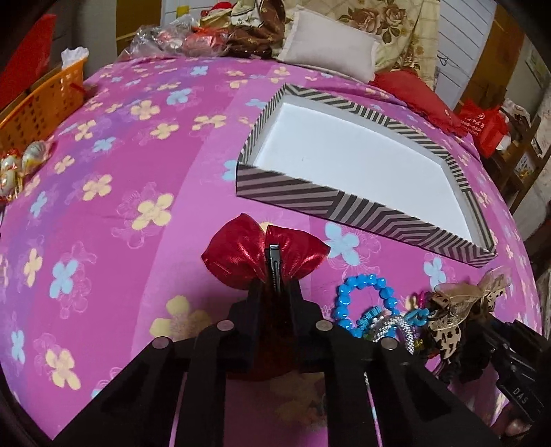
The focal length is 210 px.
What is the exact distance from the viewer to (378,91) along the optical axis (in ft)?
1.387

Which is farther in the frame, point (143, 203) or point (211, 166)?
point (211, 166)

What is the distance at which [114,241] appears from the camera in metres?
0.134

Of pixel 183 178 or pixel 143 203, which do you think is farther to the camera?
pixel 183 178

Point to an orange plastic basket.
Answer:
(45,100)

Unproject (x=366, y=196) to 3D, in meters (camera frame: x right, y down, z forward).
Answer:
(0.095, -0.036, 0.205)

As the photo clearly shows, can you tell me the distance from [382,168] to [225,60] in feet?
1.774

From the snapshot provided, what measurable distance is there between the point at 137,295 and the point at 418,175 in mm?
363

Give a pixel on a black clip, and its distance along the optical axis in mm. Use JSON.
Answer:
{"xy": [275, 259], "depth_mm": 124}

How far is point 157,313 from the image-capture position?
4.54 inches

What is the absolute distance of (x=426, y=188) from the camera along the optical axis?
24.4cm

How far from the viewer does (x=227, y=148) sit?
0.211 meters

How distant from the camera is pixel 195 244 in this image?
0.482 feet

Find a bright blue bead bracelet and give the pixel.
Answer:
[362, 299]

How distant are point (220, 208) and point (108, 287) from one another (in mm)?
111

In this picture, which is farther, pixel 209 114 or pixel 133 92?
pixel 133 92

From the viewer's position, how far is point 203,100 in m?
0.270

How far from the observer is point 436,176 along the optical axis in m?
0.273

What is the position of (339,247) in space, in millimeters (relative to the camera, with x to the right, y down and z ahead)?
(51, 13, 166)

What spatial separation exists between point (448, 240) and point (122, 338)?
0.284 metres
